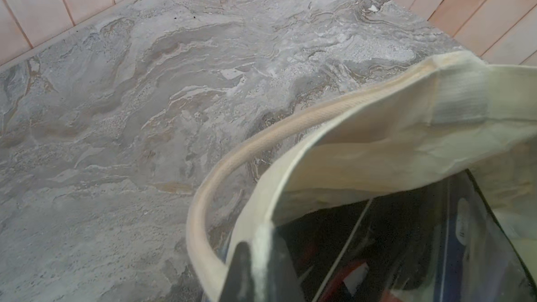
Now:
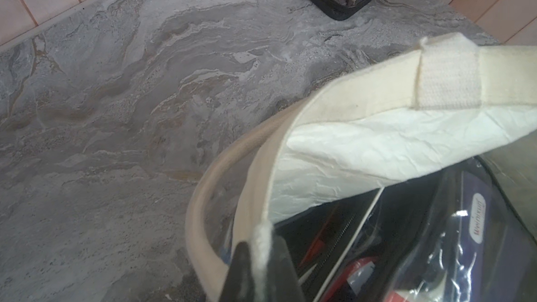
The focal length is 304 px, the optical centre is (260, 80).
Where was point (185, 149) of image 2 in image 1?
[174, 162]
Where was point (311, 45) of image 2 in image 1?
[295, 60]
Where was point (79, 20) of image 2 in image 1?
[73, 42]
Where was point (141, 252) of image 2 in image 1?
[130, 263]
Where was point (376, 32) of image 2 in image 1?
[357, 47]
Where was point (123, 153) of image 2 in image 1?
[113, 167]
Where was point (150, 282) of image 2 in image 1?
[139, 293]
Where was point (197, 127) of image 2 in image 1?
[186, 141]
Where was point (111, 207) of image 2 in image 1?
[102, 220]
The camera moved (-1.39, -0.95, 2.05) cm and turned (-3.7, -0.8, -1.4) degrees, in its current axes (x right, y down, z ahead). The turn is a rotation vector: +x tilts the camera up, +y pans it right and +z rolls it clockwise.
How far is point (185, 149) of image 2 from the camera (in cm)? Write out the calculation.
In image 1: (174, 162)
Lens distortion: small, but non-square pixels can throw off triangulation
Depth by eye ≈ 37.0 cm
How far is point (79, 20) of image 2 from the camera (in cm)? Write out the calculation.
In image 1: (73, 42)
Lens distortion: small
Without the rotation = (73, 42) rotated by (3.7, 0.8, 1.4) degrees = (78, 18)
Parallax in y = 18 - 20 = -2 px, too small to triangulate
Depth by eye ≈ 43.3 cm
